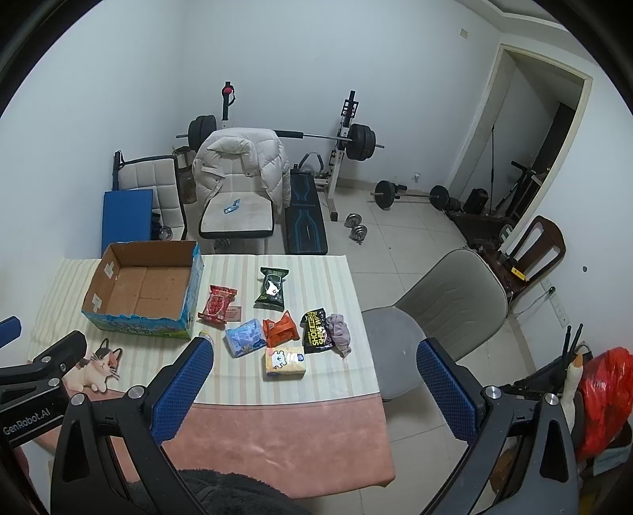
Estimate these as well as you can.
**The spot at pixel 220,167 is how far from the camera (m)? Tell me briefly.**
Estimated at 1.32 m.

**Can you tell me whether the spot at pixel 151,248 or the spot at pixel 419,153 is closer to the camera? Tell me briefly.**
The spot at pixel 151,248 is nearer.

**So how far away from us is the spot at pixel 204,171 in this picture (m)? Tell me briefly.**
Somewhere near 1.29 m.

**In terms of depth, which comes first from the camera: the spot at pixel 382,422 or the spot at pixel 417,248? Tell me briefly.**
The nearer one is the spot at pixel 382,422.

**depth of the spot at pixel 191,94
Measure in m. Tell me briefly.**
I'd estimate 1.49 m.

